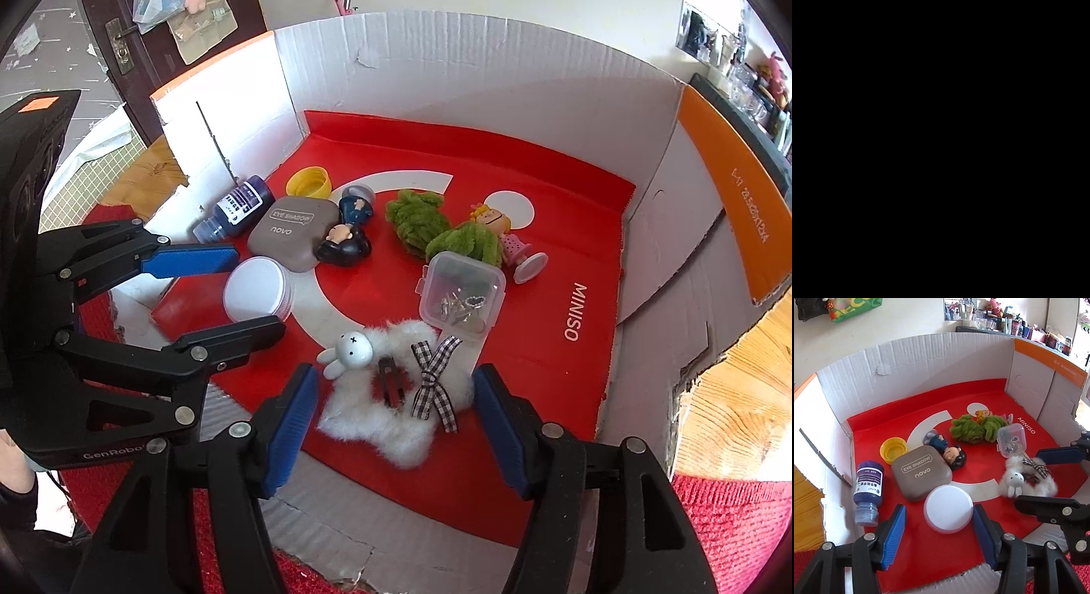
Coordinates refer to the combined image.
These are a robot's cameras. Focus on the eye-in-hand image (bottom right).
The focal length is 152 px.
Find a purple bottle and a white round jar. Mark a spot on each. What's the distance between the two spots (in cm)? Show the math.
Purple bottle: pixel (868, 485), depth ≈ 11.8 cm
White round jar: pixel (947, 511), depth ≈ 11.2 cm
Offset in the image plane ≈ 6.8 cm
Depth offset = 11.8 - 11.2 = 0.6 cm
Straight-line distance = √(offset in the image plane² + depth offset²) = √(6.8² + 0.6²) = 6.8 cm
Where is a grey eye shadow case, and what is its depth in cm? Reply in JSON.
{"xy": [921, 475], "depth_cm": 12.9}
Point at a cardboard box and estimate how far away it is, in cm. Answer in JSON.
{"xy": [913, 366], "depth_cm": 15.5}
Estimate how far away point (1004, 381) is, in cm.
21.0
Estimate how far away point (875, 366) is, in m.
0.135
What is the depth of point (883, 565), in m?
0.062
